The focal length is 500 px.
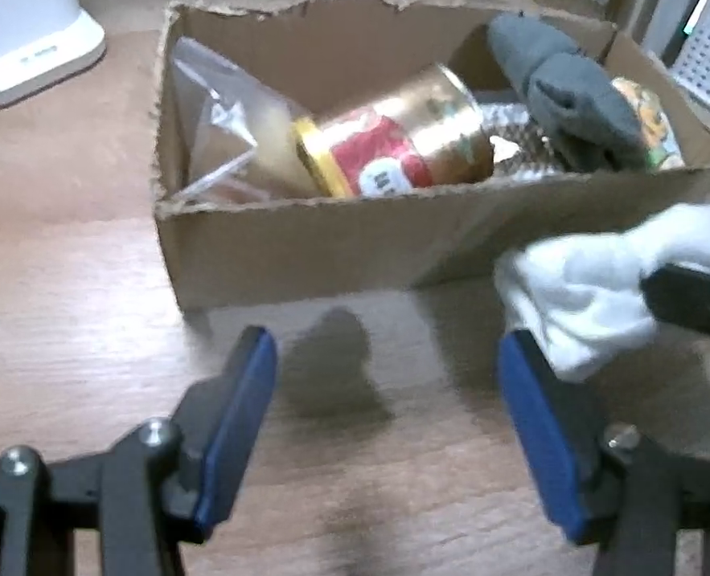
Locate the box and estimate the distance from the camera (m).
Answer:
(307, 252), 0.159 m

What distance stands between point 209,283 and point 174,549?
10.7 centimetres

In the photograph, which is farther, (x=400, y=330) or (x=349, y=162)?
(x=400, y=330)

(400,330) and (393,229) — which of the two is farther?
(400,330)

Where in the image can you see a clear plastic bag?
[219,116]

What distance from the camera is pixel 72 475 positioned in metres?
0.076

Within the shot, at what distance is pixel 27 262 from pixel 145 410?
89 mm

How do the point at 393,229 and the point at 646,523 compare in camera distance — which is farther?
the point at 393,229

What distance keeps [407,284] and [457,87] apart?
79mm

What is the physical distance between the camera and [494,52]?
0.218 m

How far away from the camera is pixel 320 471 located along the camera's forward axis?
158 millimetres

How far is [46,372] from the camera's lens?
159mm

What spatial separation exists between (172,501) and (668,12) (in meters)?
0.468

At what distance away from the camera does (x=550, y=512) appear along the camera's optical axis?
80 mm

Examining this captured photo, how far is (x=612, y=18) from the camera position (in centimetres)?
35.9

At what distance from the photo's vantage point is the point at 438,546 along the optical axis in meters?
0.148

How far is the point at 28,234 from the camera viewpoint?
0.623 feet

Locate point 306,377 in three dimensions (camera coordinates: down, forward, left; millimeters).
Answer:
(32, 177, 17)

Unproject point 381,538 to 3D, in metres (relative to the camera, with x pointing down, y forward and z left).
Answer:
(0.083, 0.148, -0.008)
